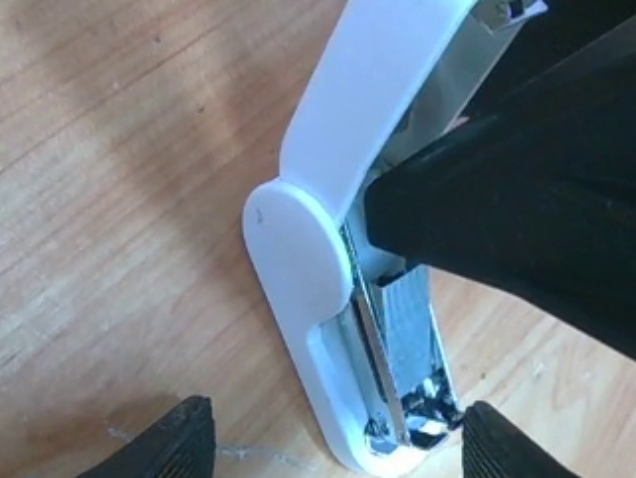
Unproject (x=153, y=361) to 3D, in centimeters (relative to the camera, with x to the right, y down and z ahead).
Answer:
(-2.8, 2.1, 14.7)

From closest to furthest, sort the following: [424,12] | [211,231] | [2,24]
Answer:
1. [424,12]
2. [2,24]
3. [211,231]

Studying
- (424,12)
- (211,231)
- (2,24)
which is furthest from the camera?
(211,231)

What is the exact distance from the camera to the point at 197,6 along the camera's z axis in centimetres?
15.7

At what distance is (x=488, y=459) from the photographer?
0.116 m

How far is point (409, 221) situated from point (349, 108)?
2.3 centimetres

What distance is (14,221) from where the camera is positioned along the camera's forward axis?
0.135 metres

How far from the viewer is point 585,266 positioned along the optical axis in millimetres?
128

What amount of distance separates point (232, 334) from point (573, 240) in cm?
6.4

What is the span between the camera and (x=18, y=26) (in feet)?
0.450

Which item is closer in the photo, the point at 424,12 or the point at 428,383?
the point at 424,12

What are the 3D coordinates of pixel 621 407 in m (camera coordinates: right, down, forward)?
(0.084, 0.047, 0.231)

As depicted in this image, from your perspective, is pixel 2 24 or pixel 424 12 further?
pixel 2 24

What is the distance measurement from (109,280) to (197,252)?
17 millimetres

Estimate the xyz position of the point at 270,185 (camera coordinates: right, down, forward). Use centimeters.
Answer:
(-0.8, -0.9, 14.4)

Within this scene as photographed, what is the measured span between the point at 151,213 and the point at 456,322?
7.9 cm

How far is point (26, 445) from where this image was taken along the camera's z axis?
133 millimetres

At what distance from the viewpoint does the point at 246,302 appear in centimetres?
16.0

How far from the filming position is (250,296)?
6.30 inches

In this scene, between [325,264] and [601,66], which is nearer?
[601,66]

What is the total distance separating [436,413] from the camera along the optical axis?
165 mm

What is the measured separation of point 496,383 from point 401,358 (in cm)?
5.3
